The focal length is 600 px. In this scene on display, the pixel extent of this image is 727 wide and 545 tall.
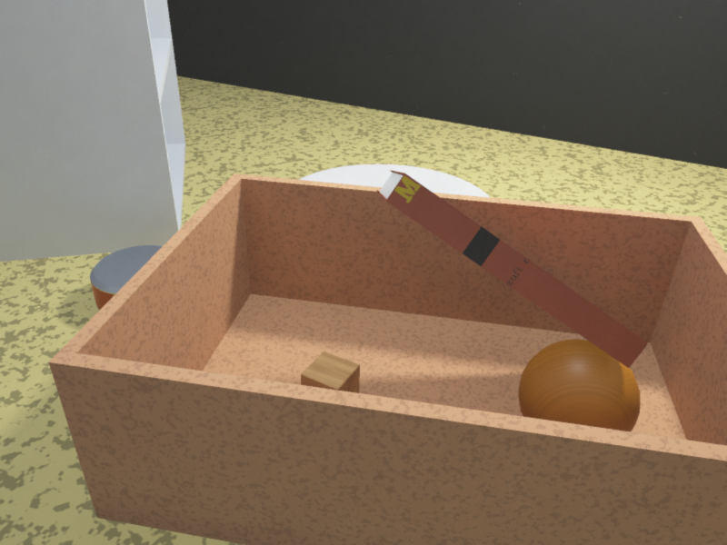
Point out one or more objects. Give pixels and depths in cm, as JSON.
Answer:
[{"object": "book", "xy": [511, 267], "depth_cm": 34.8}]

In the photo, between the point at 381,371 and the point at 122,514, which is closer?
the point at 122,514

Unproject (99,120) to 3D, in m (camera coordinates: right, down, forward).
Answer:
(-0.250, -0.144, 0.570)

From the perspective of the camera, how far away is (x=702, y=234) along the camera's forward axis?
17.41 inches

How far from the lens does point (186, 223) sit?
1.430ft

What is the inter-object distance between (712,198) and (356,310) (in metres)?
0.55

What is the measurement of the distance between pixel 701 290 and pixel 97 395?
1.310ft

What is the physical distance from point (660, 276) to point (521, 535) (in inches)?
10.95

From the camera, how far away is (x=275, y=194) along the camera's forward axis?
51.4cm

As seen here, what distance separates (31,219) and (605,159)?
78.5 centimetres

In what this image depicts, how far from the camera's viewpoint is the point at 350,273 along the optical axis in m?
0.54

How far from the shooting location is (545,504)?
0.950 feet

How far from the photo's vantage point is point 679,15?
84.5cm

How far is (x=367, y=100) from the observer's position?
1.13 m

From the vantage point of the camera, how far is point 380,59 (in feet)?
3.54

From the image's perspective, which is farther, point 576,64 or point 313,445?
point 576,64

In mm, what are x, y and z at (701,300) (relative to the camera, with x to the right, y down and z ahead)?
(240, 20, 428)

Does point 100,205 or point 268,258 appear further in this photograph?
point 100,205
